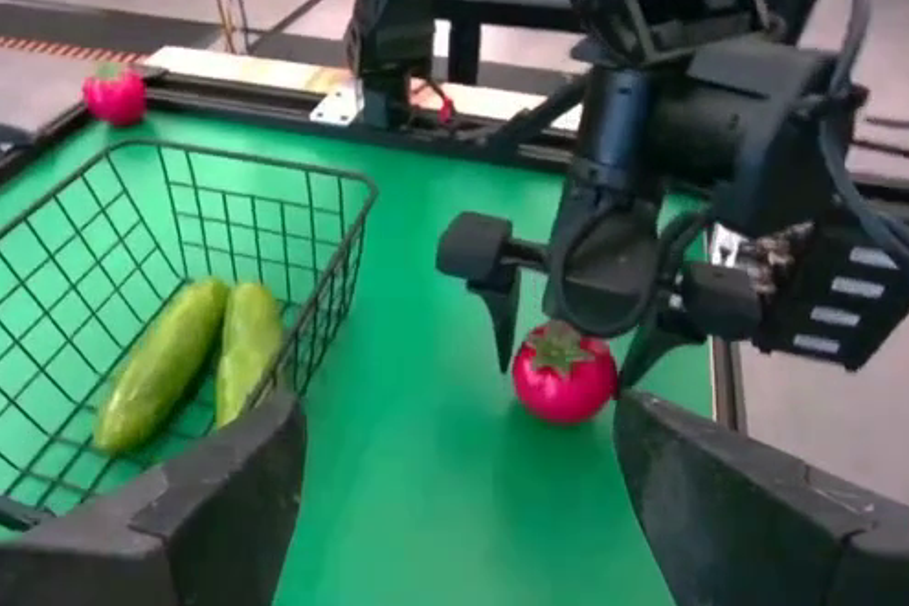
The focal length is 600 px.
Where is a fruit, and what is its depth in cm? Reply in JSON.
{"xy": [166, 360], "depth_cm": 41.4}
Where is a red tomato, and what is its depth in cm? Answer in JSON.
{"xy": [112, 90], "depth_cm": 68.3}
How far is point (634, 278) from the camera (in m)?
0.288
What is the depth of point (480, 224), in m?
0.368
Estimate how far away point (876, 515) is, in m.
0.062
